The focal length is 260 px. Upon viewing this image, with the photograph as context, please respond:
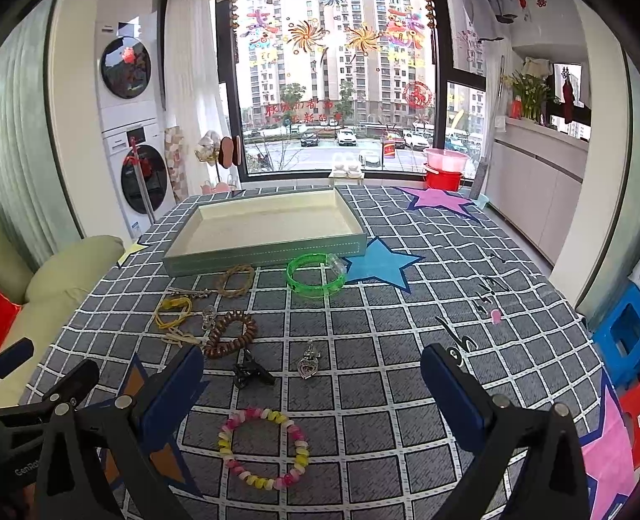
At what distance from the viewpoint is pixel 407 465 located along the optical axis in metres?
0.13

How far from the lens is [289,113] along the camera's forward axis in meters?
1.90

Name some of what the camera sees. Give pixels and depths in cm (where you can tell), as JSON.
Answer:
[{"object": "woven tan bracelet", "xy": [235, 279]}, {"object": "silver heart pendant", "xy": [307, 362], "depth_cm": 21.5}, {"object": "brown coiled hair tie", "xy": [230, 335]}, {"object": "tray", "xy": [268, 251], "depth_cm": 33.0}, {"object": "pale hair clip", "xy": [180, 338]}, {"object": "bright green bangle", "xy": [316, 276]}]

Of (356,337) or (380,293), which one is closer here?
(356,337)

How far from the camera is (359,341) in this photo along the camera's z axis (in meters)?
0.23

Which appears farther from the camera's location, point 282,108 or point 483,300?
point 282,108

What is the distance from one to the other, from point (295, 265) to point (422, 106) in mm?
2153

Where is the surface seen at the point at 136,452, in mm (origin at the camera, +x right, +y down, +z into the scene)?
(-44, 46, 37)

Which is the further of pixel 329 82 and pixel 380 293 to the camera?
pixel 329 82

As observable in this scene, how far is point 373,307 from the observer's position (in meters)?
0.27

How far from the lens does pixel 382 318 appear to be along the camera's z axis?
25.8cm

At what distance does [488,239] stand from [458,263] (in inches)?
5.24

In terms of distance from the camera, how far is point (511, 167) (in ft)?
4.87

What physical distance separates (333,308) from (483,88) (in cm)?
243.8

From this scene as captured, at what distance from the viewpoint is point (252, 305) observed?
0.924ft

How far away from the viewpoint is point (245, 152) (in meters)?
2.08

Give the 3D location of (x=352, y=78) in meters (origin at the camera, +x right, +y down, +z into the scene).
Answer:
(0.274, -1.480, 1.707)

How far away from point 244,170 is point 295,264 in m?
2.08
